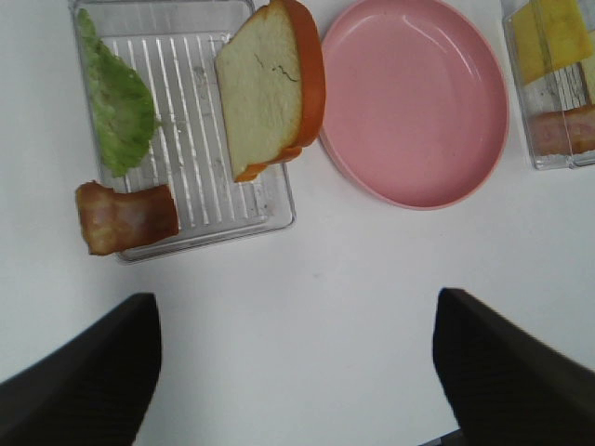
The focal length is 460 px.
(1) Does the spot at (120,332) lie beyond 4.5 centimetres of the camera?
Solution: Yes.
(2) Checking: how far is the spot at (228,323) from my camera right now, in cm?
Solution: About 37.6 centimetres.
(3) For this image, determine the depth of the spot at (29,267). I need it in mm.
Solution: About 332 millimetres.
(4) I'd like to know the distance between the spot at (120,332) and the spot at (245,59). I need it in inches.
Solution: About 10.9 inches.
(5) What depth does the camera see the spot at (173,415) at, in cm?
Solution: About 35.5 centimetres.
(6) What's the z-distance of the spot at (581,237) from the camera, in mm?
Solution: About 521 millimetres.
